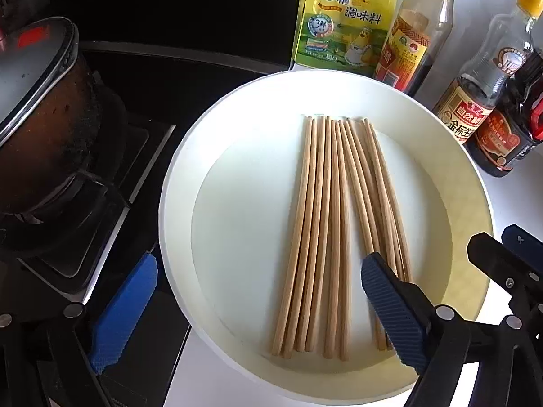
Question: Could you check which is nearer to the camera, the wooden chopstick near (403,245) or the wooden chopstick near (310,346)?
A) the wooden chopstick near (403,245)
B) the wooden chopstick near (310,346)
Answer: B) the wooden chopstick near (310,346)

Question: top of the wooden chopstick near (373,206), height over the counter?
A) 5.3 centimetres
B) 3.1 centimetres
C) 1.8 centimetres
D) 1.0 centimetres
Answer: B) 3.1 centimetres

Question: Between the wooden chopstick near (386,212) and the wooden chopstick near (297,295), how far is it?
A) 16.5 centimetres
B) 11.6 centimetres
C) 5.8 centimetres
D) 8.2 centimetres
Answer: B) 11.6 centimetres

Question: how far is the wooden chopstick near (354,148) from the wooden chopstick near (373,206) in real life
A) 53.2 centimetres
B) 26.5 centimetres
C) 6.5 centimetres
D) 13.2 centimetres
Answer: C) 6.5 centimetres

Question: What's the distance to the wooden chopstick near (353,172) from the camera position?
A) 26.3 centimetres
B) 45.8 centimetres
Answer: A) 26.3 centimetres

